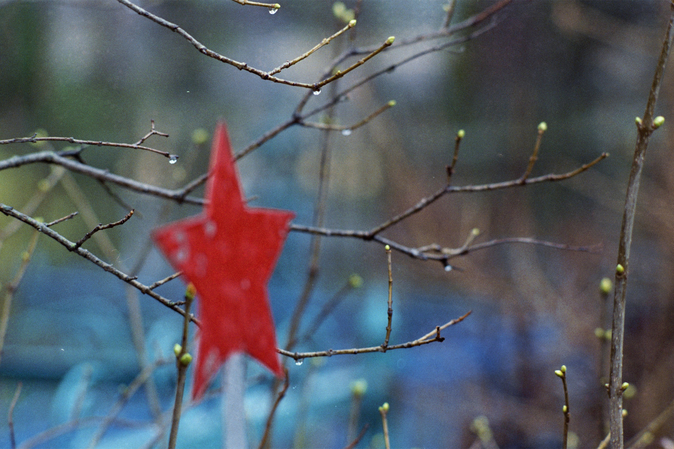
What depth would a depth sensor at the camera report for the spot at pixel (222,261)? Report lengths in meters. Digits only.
0.339

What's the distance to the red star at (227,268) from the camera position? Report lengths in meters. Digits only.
0.340

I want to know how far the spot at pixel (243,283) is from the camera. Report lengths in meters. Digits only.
0.342

